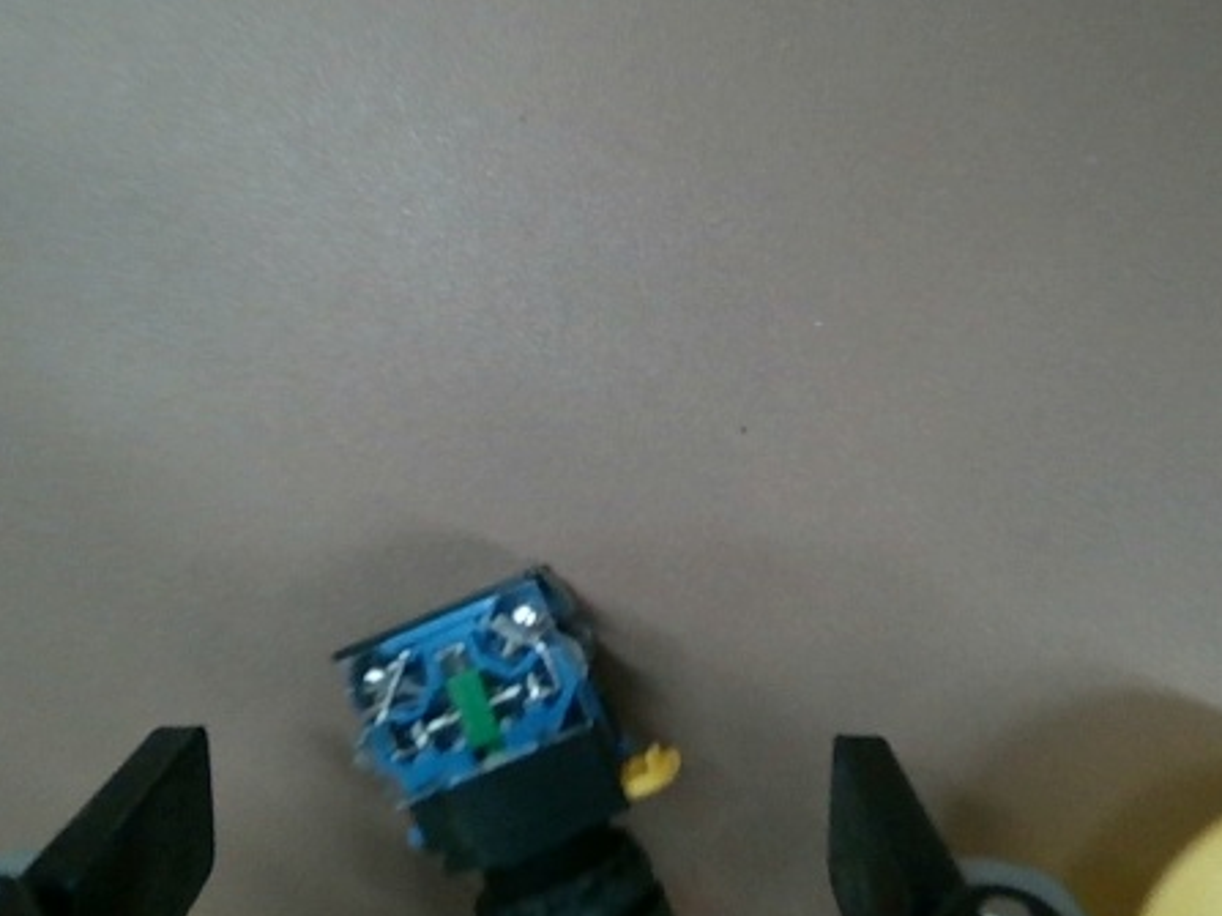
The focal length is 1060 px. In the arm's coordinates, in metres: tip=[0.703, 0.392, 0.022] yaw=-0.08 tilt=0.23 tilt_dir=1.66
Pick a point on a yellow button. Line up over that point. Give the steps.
Yellow button: at (498, 764)
Spot straight below the gripper: (530, 758)
Error right in the image ≈ -0.003 m
Error up in the image ≈ 0.003 m
Image right, in the arm's axes = (cos(yaw), sin(yaw)) = (cos(-0.08), sin(-0.08)) = (0.997, -0.080)
Image up, in the arm's axes = (-sin(yaw), cos(yaw)) = (0.080, 0.997)
Move = error right * image right + error up * image up = -0.003 * (0.997, -0.080) + 0.003 * (0.080, 0.997) = (-0.003, 0.003) m
New position = tip + move = (0.703, 0.392) + (-0.003, 0.003) = (0.700, 0.395) m
Length of the move = sqrt((-0.003)^2 + 0.003^2) = 0.004 m
Lined up before the move (within 0.02 m)? 0.004 < 0.02, so yes
